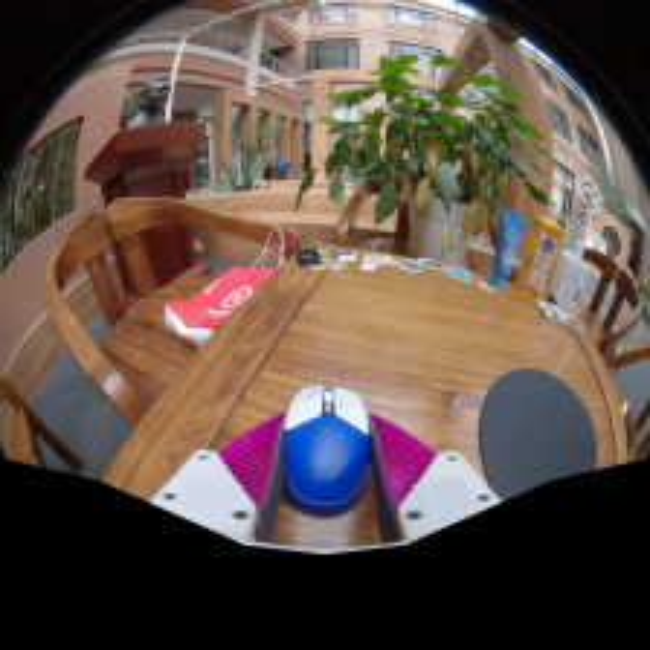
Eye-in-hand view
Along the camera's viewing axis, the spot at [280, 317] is 319 mm out.
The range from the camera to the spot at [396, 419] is 204 mm.
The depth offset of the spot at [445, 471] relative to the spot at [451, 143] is -577 mm.
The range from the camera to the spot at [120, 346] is 504 mm.
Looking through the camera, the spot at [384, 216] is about 755 mm away.
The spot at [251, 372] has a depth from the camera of 242 mm.
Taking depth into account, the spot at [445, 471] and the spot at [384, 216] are 800 mm apart.
